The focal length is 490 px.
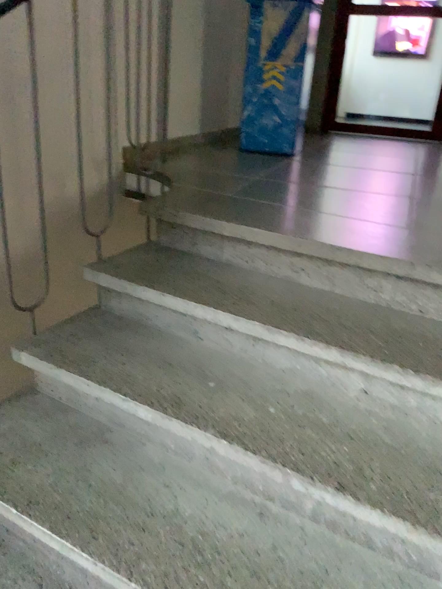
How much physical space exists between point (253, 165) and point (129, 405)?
177cm

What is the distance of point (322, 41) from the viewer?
179 inches

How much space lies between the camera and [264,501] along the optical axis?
3.92 ft

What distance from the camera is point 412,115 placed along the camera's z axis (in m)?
4.59

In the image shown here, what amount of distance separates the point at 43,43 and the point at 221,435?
162 centimetres

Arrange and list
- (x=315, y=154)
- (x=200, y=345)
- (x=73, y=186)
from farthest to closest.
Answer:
(x=315, y=154)
(x=73, y=186)
(x=200, y=345)

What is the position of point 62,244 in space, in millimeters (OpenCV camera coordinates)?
(-719, -201, 2236)

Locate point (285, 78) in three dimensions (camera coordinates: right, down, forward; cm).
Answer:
(39, -126, 294)

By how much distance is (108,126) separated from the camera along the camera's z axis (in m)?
2.40

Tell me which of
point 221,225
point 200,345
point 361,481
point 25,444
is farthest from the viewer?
point 221,225

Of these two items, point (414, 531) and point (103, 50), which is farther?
point (103, 50)

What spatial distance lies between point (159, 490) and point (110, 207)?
1688mm

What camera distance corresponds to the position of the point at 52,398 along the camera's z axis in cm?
153

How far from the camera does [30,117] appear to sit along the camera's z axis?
1.88 m

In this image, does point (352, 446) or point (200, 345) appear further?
point (200, 345)

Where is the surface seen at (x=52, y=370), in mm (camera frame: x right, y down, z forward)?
(-480, 237, 1411)

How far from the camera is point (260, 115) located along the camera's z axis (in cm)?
305

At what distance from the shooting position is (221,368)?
143 centimetres

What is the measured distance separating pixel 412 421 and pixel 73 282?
1.66 meters

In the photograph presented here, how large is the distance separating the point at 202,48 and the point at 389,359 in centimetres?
274

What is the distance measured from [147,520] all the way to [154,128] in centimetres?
217

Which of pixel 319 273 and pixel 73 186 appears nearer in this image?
pixel 319 273

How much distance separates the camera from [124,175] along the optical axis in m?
2.56
